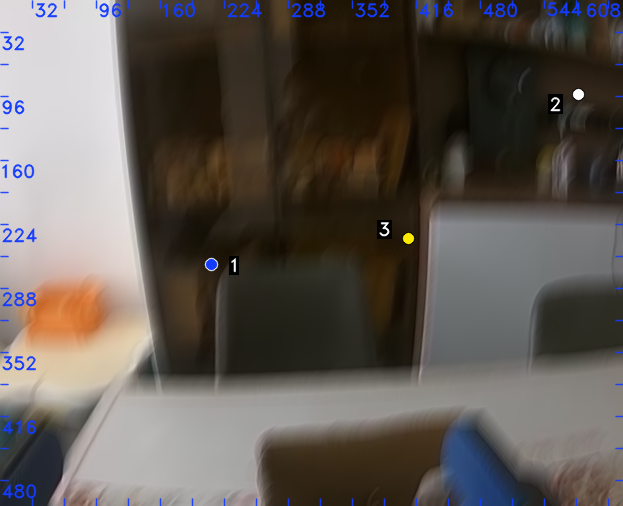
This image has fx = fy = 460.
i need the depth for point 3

4.6 ft

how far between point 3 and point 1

2.0 ft

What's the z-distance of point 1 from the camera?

4.6 ft

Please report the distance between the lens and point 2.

5.0 ft

